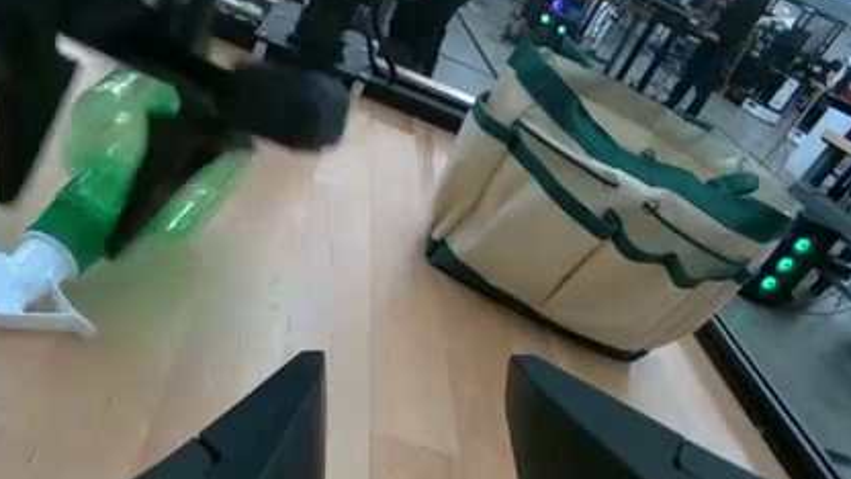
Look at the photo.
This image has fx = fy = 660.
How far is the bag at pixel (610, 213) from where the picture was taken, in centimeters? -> Approx. 38.1cm.
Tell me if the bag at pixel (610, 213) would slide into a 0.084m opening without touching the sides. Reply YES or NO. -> NO.
